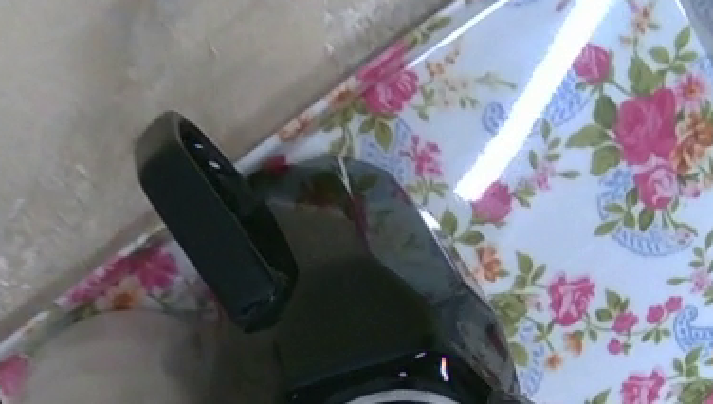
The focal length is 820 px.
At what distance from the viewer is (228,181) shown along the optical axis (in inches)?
8.21

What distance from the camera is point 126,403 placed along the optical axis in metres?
0.215

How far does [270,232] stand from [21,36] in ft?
0.347

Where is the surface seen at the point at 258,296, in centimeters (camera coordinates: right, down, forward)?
(-2.3, 2.2, 18.8)

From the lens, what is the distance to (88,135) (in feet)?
0.836

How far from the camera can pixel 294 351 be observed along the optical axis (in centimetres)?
17.2

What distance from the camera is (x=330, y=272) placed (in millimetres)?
190

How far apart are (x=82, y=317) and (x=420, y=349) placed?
0.145 meters

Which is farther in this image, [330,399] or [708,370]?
[708,370]

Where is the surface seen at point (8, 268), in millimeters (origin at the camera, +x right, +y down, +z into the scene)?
(-116, 22, 262)

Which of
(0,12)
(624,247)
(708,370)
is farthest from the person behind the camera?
(708,370)

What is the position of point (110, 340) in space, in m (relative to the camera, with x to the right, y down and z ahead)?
(-0.078, 0.044, 0.249)

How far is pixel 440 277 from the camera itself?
198 mm

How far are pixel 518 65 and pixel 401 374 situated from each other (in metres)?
0.138

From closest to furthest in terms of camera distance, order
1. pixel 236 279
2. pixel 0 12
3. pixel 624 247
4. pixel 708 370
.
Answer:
1. pixel 236 279
2. pixel 0 12
3. pixel 624 247
4. pixel 708 370

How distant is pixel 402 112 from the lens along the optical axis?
0.878ft

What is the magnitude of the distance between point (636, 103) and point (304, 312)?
154 mm

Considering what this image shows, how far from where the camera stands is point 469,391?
167mm

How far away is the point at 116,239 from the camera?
0.265 metres

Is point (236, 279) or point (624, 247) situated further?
point (624, 247)

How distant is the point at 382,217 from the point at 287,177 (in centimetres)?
4.4

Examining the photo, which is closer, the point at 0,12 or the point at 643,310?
the point at 0,12
